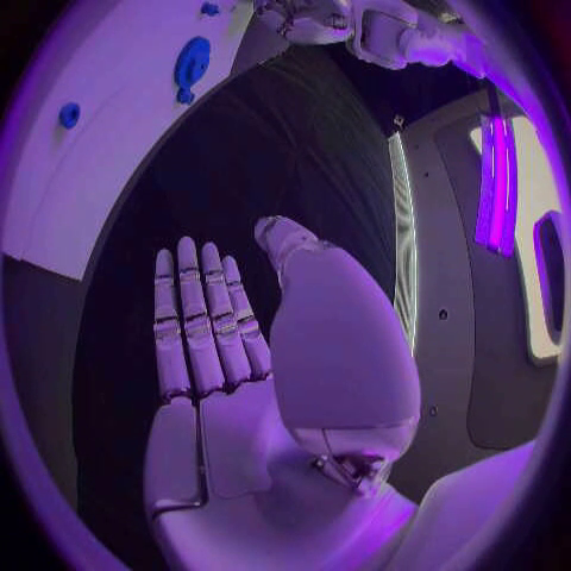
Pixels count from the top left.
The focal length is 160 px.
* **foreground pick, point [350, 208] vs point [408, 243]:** Point [350, 208].
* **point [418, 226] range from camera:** 5 ft.
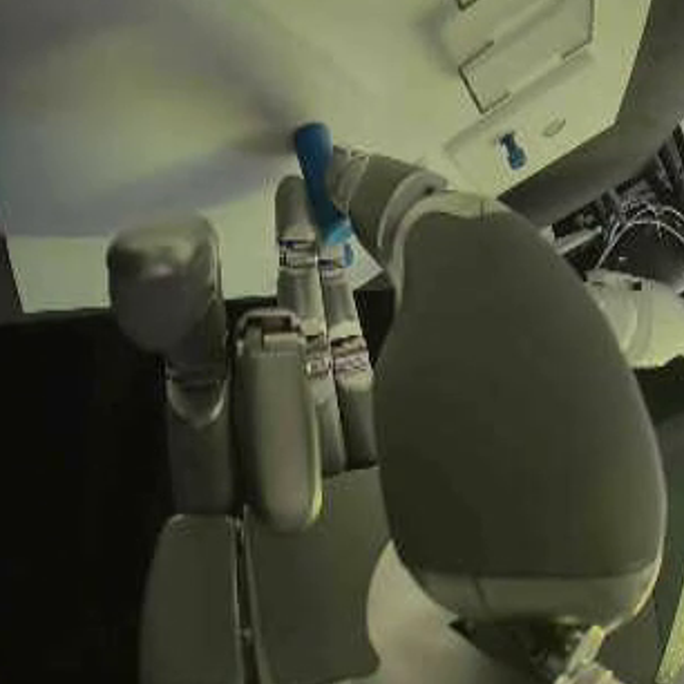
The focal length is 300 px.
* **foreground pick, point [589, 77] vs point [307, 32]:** Point [307, 32].
